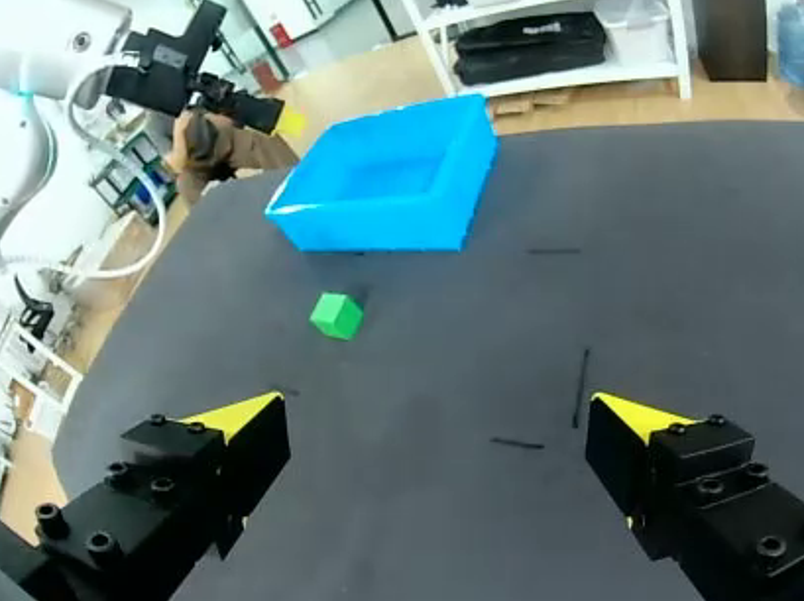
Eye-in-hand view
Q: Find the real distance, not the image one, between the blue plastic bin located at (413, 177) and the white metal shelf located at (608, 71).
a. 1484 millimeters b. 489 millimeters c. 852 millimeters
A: a
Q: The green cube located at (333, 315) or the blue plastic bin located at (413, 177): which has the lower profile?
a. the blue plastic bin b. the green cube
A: b
